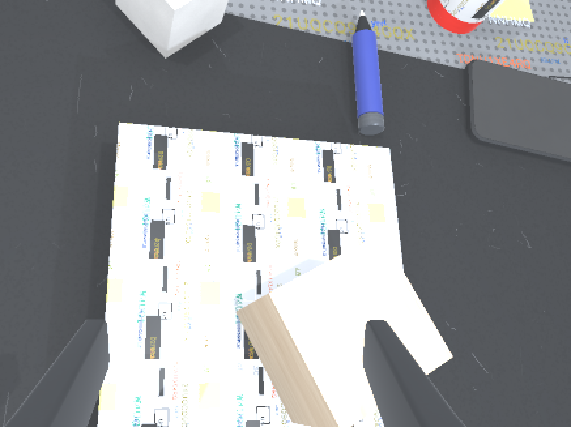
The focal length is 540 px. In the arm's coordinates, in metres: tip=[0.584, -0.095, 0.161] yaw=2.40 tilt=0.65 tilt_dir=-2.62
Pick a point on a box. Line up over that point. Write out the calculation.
Box: pixel (191, 337)
Going straight down, the gripper lands at: (182, 360)
Gap right in the image ≈ 0.005 m
Gap up in the image ≈ 0.011 m
Image right, in the arm's axes = (cos(yaw), sin(yaw)) = (cos(2.40), sin(2.40)) = (-0.737, 0.675)
Image up, in the arm's axes = (-sin(yaw), cos(yaw)) = (-0.675, -0.737)
Move = gap right · image right + gap up · image up = 0.005 · (-0.737, 0.675) + 0.011 · (-0.675, -0.737) = (-0.011, -0.005) m
New position = tip + move = (0.584, -0.095) + (-0.011, -0.005) = (0.573, -0.100) m
Distance to move = √((-0.011)² + (-0.005)²) = 0.012 m
Lined up already (within 0.02 m)? 0.012 < 0.02, so yes
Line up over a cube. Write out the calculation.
Cube: pixel (329, 333)
Going straight down, the gripper lands at: (182, 360)
Gap right in the image ≈ 0.054 m
Gap up in the image ≈ 0.009 m
Image right, in the arm's axes = (cos(yaw), sin(yaw)) = (cos(2.40), sin(2.40)) = (-0.737, 0.675)
Image up, in the arm's axes = (-sin(yaw), cos(yaw)) = (-0.675, -0.737)
Move = gap right · image right + gap up · image up = 0.054 · (-0.737, 0.675) + 0.009 · (-0.675, -0.737) = (-0.046, 0.030) m
New position = tip + move = (0.584, -0.095) + (-0.046, 0.030) = (0.538, -0.065) m
Distance to move = √((-0.046)² + 0.030²) = 0.055 m
Lined up already (within 0.02 m)? 0.055 ≥ 0.02, so no
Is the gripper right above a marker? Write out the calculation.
Marker: pixel (367, 79)
Going straight down, the gripper lands at: (182, 360)
Gap right in the image ≈ 0.127 m
Gap up in the image ≈ 0.193 m
Image right, in the arm's axes = (cos(yaw), sin(yaw)) = (cos(2.40), sin(2.40)) = (-0.737, 0.675)
Image up, in the arm's axes = (-sin(yaw), cos(yaw)) = (-0.675, -0.737)
Move = gap right · image right + gap up · image up = 0.127 · (-0.737, 0.675) + 0.193 · (-0.675, -0.737) = (-0.224, -0.057) m
New position = tip + move = (0.584, -0.095) + (-0.224, -0.057) = (0.360, -0.152) m
Distance to move = √((-0.224)² + (-0.057)²) = 0.231 m
Lined up (within 0.02 m)? 0.231 ≥ 0.02, so no
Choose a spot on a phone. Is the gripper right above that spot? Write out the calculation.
Phone: pixel (549, 119)
Going straight down, the gripper lands at: (182, 360)
Gap right in the image ≈ 0.285 m
Gap up in the image ≈ 0.185 m
Image right, in the arm's axes = (cos(yaw), sin(yaw)) = (cos(2.40), sin(2.40)) = (-0.737, 0.675)
Image up, in the arm's axes = (-sin(yaw), cos(yaw)) = (-0.675, -0.737)
Move = gap right · image right + gap up · image up = 0.285 · (-0.737, 0.675) + 0.185 · (-0.675, -0.737) = (-0.335, 0.056) m
New position = tip + move = (0.584, -0.095) + (-0.335, 0.056) = (0.249, -0.039) m
Distance to move = √((-0.335)² + 0.056²) = 0.340 m
Lined up (within 0.02 m)? 0.340 ≥ 0.02, so no
